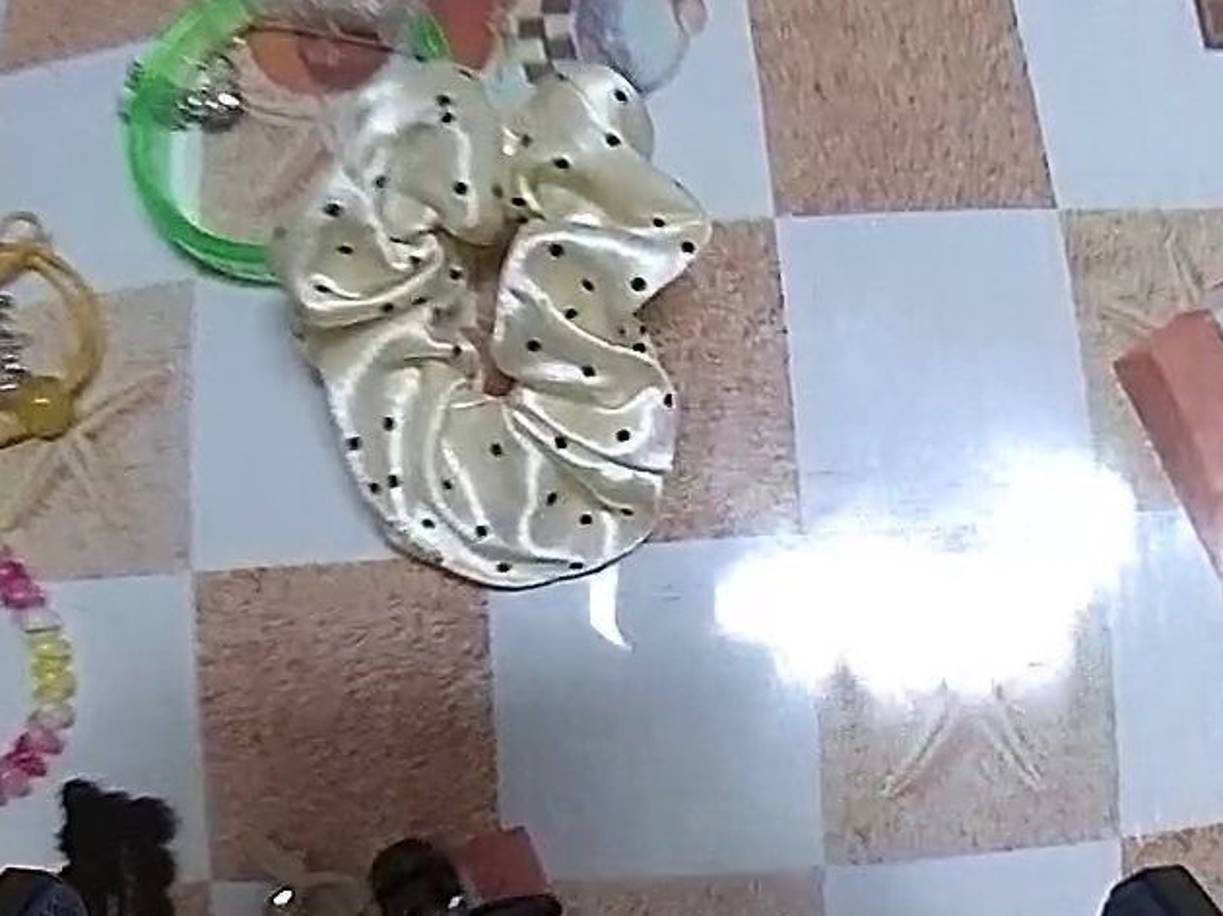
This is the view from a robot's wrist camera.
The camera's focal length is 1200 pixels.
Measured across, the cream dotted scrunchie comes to 67 mm.
